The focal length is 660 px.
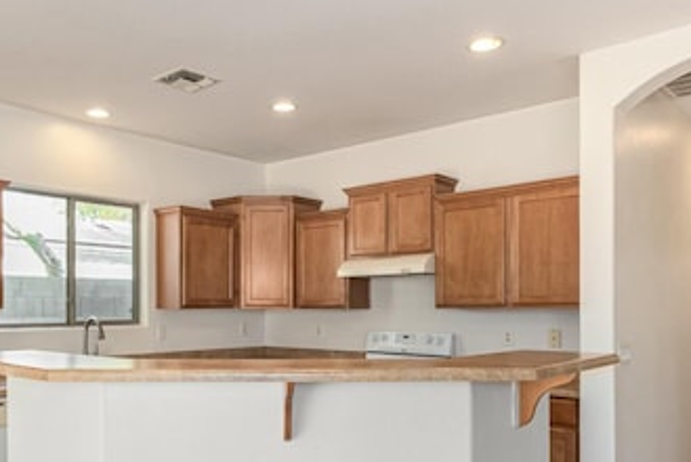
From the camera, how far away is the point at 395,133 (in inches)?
214

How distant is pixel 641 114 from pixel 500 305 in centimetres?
138

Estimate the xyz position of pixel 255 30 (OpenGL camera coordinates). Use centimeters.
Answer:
(-45, 97, -334)

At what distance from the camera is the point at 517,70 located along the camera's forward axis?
13.4 feet

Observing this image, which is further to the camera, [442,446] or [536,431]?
[536,431]

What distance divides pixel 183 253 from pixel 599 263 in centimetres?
298

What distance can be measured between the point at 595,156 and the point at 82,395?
290 cm

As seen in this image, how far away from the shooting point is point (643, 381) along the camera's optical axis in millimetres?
3993

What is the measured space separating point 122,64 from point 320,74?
3.67 feet

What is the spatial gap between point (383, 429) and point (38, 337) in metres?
3.08

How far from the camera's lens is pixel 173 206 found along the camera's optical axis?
5.30 metres

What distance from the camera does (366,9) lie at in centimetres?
316

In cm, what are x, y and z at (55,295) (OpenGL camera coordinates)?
(-209, -46, -455)

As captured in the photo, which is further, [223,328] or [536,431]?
[223,328]

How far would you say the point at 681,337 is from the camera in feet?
15.5

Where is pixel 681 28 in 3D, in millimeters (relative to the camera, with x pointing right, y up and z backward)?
(1589, 949, -3551)

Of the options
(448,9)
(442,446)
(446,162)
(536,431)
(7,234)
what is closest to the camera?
(442,446)

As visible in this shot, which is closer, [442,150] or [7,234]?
[7,234]

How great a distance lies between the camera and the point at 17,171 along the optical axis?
171 inches

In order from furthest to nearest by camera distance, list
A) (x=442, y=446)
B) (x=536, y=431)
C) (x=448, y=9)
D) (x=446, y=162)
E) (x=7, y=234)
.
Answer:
(x=446, y=162)
(x=7, y=234)
(x=448, y=9)
(x=536, y=431)
(x=442, y=446)

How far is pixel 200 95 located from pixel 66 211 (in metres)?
1.40

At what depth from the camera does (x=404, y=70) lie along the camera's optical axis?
3994mm

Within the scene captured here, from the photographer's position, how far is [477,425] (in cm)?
225
